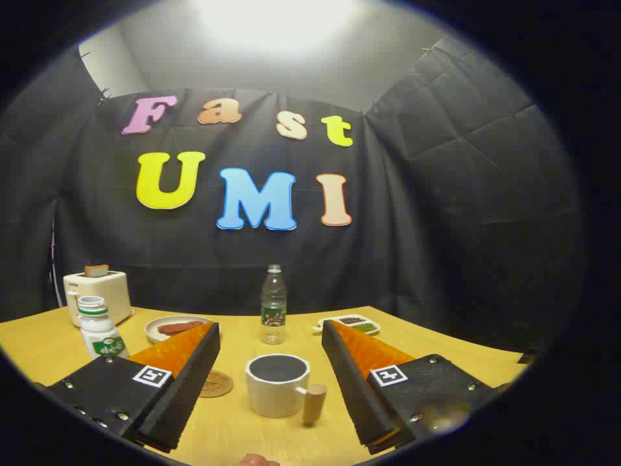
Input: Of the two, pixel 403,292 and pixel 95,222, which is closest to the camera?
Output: It looks like pixel 95,222 is nearer.
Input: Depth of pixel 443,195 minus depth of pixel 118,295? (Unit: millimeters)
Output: Pixel 443,195 sits 443 mm further back.
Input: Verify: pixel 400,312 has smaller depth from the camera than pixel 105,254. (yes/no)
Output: No.
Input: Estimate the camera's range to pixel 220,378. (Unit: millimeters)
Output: Approximately 240 mm.
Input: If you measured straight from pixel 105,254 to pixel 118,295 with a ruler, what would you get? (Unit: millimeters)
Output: Just about 372 mm.
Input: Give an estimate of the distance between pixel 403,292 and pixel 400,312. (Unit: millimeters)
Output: Around 120 mm, point to point.
